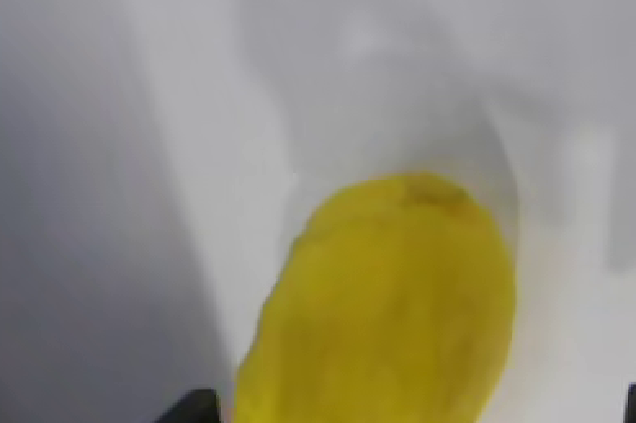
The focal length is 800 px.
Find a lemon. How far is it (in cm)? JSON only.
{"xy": [371, 368], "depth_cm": 13.6}
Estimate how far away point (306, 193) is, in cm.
18.0
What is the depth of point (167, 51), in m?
0.188
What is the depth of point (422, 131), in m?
0.171
